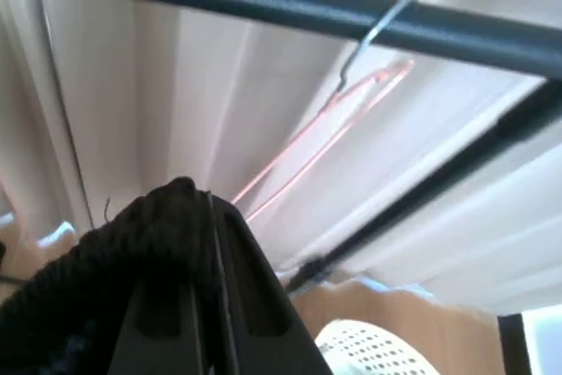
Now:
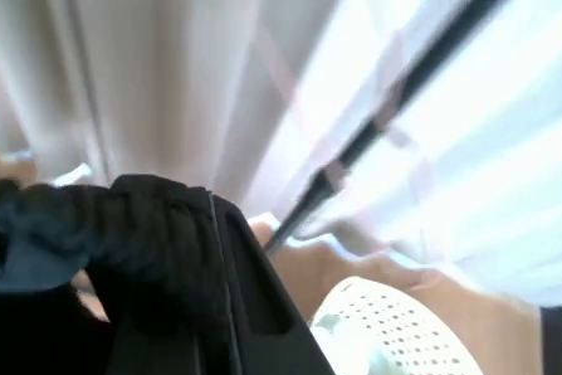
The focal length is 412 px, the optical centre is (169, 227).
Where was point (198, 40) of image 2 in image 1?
[177, 129]
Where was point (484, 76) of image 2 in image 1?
[431, 152]
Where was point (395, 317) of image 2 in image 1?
[374, 347]
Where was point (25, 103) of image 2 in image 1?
[9, 180]
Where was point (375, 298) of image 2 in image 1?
[355, 332]
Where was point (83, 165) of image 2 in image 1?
[66, 223]
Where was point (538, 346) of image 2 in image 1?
[500, 351]
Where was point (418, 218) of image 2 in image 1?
[384, 253]
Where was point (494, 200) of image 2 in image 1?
[449, 238]
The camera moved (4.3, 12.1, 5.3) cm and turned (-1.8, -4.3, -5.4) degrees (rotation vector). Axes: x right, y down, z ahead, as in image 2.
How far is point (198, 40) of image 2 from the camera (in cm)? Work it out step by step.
Match in image 1: (177, 129)
Lens distortion: small
Without the rotation = (177, 129) rotated by (1.8, 4.3, 5.4) degrees = (218, 117)
Shift in y = 117 - 40 = 77 px
Pixels from centre = 117 - 227 = -110 px
Depth = (focal length · move down - pixels from centre · move ahead) / shift = (412 · 12.1 - (-110) · 5.3) / 77 = (4985.2 - (-583)) / 77 = 5568.2 / 77 = 72.3 cm
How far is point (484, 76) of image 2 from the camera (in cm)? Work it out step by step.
Match in image 1: (431, 152)
Lens distortion: small
Without the rotation = (431, 152) rotated by (1.8, 4.3, 5.4) degrees = (485, 162)
Shift in y = 162 - 76 = 86 px
Pixels from centre = 162 - 227 = -65 px
Depth = (focal length · move down - pixels from centre · move ahead) / shift = (412 · 12.1 - (-65) · 5.3) / 86 = (4985.2 - (-344.5)) / 86 = 5329.7 / 86 = 62.0 cm
